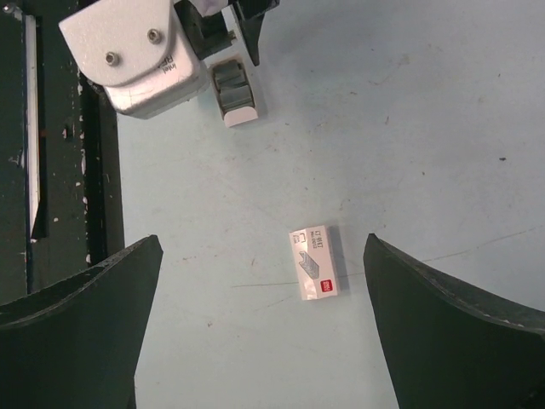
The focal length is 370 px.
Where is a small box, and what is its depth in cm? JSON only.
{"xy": [310, 239], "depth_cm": 28.4}
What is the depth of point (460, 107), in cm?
30.2
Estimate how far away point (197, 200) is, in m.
0.325
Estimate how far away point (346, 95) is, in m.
0.318
